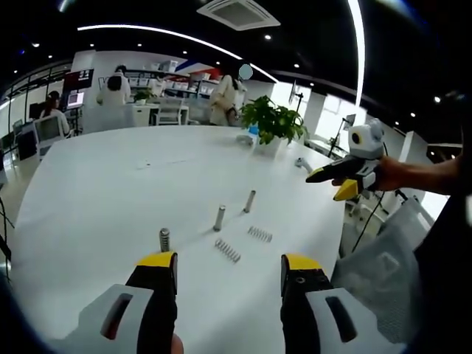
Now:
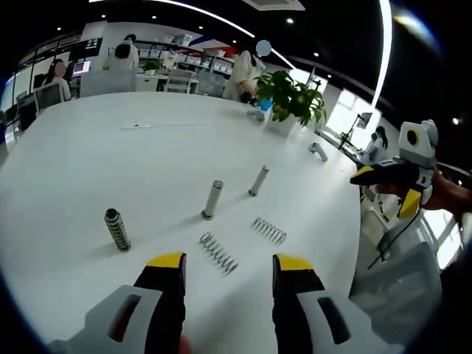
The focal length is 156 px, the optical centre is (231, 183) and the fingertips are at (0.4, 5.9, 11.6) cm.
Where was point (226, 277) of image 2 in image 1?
[234, 266]
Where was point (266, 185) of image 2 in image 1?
[257, 203]
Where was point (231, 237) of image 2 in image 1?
[234, 241]
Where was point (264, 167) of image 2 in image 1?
[252, 190]
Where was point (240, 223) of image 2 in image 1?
[239, 232]
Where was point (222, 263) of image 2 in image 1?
[230, 257]
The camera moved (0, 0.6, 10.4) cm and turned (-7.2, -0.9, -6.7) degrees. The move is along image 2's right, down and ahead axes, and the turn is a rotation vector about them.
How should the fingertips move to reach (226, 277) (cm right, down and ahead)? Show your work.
In image 1: (234, 266)
Lens distortion: significant, but it mostly cancels in the depth
Without the rotation = (234, 266) rotated by (7.2, 0.9, 6.7) degrees = (228, 242)
Parallax in y = 242 − 277 = -35 px
Pixels from centre = 242 − 183 = 59 px
Depth = (focal length × move down − pixels from centre × move ahead) ÷ parallax = (156 × 0.6 − 59 × 10.4) ÷ (-35) = (93.6 − 613.6) ÷ (-35) = -520 ÷ (-35) = 14.9 cm
Right of the camera ≈ -0.5 cm
Down from the camera ≈ 10.3 cm
From the fingertips = (right, down, depth) − fingertips = (-0.5, 10.3, 14.9) − (0.4, 5.9, 11.6) = (-0.9, 4.4, 3.3) cm
Would the fingertips close on that exact spot? no
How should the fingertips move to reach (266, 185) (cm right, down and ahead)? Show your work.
In image 1: (257, 203)
Lens distortion: small
Without the rotation = (257, 203) rotated by (7.2, 0.9, 6.7) degrees = (258, 186)
Parallax in x = 258 − 266 = -8 px, too small to triangulate
Depth by eye ≈ 31.6 cm
Right of the camera ≈ 7.2 cm
Down from the camera ≈ 0.3 cm
From the fingertips = (right, down, depth) − fingertips = (7.2, 0.3, 31.6) − (0.4, 5.9, 11.6) = (6.8, -5.6, 20.0) cm
Would the fingertips close on that exact spot? no
